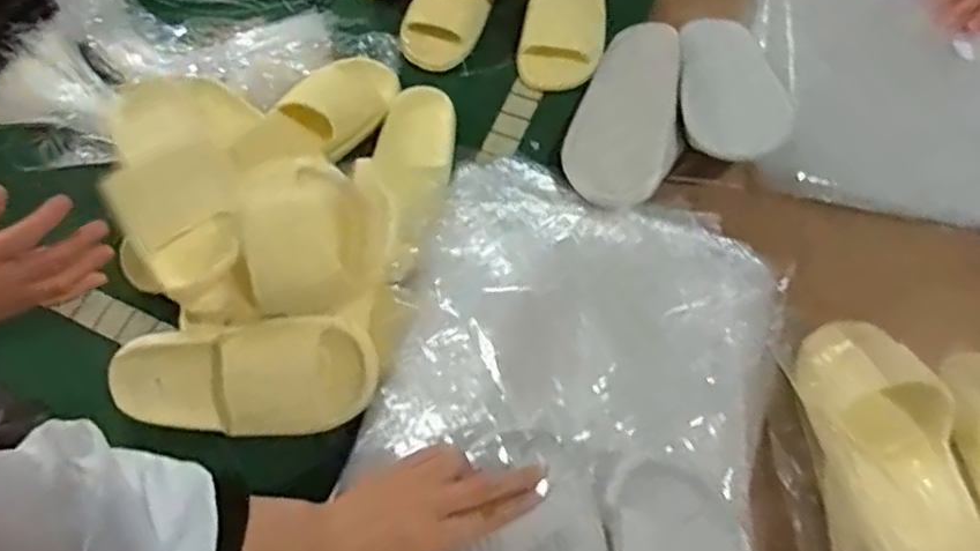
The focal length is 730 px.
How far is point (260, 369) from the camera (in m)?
0.66
